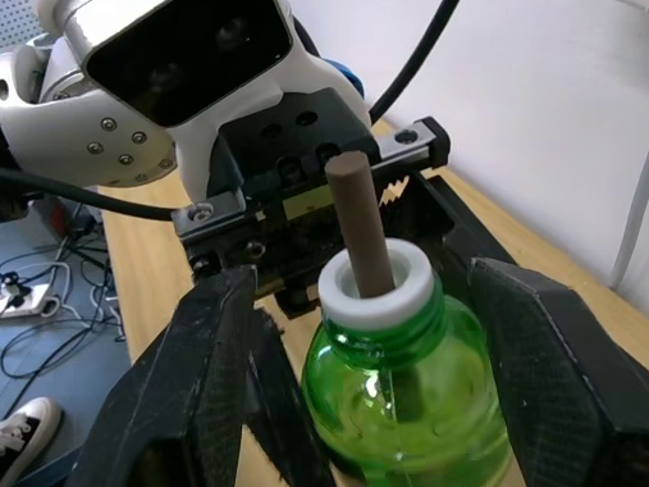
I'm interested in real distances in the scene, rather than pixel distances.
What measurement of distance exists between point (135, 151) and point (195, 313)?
0.14 meters

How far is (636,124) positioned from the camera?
0.27 m

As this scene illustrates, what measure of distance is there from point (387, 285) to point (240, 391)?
36 millimetres

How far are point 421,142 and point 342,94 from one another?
0.091 feet

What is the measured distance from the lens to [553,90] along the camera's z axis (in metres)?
0.31

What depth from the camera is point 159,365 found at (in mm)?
68

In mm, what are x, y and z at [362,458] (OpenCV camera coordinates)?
(8, 43, 100)

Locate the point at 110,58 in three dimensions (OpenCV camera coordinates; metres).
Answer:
(-0.042, -0.036, 0.096)

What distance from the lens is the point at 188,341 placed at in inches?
2.83

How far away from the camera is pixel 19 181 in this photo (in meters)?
0.18

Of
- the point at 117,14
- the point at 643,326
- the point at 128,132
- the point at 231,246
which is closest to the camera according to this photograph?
the point at 117,14

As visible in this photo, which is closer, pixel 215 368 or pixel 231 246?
pixel 215 368

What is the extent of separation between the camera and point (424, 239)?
0.14m

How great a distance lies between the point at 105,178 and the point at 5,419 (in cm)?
105.2

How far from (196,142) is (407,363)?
0.263 feet

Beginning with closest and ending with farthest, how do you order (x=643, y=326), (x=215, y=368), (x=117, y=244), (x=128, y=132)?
(x=215, y=368) < (x=128, y=132) < (x=643, y=326) < (x=117, y=244)

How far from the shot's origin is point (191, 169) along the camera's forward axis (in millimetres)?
140

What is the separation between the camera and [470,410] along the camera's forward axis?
98 millimetres

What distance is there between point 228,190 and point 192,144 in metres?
0.02

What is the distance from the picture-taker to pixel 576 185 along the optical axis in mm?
329

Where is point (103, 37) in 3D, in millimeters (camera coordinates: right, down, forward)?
(-42, -39, 93)

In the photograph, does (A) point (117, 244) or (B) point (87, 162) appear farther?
(A) point (117, 244)
